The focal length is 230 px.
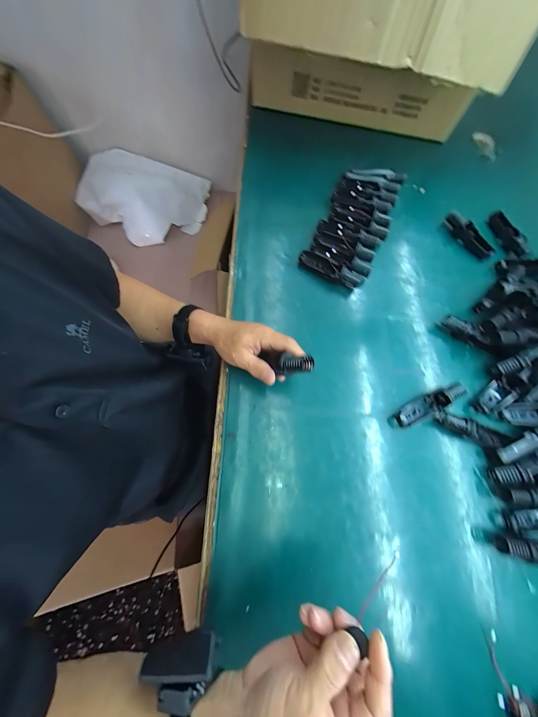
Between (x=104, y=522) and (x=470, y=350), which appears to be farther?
(x=470, y=350)

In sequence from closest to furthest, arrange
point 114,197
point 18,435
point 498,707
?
point 18,435, point 498,707, point 114,197

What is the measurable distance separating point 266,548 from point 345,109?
0.90m

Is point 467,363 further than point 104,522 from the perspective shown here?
Yes

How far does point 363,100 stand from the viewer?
1.710 ft

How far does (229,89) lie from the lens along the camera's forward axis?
978 mm

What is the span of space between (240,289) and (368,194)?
0.34 metres

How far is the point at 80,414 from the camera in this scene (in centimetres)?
21.4

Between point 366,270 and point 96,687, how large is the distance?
0.63 meters

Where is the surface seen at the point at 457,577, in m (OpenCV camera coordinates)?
(0.249, 0.289, 0.308)

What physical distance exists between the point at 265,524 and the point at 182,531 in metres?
0.80

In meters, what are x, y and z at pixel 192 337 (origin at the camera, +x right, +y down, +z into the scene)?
(-0.120, -0.033, 0.365)

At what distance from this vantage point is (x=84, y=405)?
218 mm

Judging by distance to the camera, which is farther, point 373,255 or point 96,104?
point 96,104

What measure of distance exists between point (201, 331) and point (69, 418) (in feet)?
0.60

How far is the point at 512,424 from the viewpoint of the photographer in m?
0.37

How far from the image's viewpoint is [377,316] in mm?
429

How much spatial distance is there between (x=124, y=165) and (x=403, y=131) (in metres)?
1.35

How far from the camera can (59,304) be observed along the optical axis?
21.8 cm

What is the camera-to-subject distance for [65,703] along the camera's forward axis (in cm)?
22.0

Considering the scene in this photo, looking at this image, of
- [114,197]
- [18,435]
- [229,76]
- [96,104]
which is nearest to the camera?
[18,435]

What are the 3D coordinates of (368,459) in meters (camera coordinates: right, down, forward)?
(0.151, 0.152, 0.353)

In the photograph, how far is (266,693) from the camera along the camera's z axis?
19.4 cm
